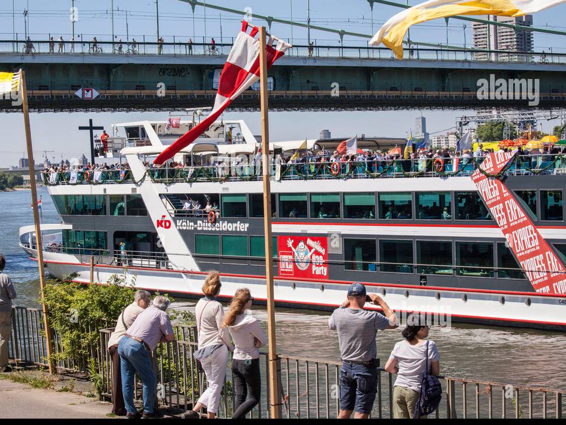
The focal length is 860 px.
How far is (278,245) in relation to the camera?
92.8 feet

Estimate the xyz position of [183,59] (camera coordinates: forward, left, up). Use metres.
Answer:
(50.99, 5.92, 9.10)

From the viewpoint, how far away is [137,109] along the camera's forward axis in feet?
180

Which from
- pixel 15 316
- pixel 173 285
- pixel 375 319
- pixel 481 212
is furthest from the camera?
pixel 173 285

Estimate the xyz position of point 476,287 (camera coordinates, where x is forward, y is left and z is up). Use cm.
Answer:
(2426, -539, -208)

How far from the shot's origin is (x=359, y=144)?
32.2 meters

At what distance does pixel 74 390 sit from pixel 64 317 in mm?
960

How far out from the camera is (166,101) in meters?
53.0

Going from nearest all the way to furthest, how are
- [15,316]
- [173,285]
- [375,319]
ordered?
[375,319] → [15,316] → [173,285]

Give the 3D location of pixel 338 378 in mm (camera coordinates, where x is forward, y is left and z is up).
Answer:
(8599, -546, -1637)

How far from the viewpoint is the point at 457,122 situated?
3141 centimetres

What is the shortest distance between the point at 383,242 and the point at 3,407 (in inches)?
693

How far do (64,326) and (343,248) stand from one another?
1652 centimetres

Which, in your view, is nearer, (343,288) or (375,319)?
(375,319)

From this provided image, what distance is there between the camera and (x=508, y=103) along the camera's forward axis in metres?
66.7

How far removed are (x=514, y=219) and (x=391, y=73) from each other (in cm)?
3569

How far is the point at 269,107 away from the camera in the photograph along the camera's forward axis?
57.1m

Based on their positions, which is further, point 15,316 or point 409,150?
point 409,150

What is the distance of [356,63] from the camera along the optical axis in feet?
178

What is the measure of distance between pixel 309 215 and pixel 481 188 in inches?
230

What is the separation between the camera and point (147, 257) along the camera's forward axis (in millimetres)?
31841

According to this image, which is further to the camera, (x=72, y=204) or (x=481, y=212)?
(x=72, y=204)

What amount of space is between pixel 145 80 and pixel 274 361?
44744mm
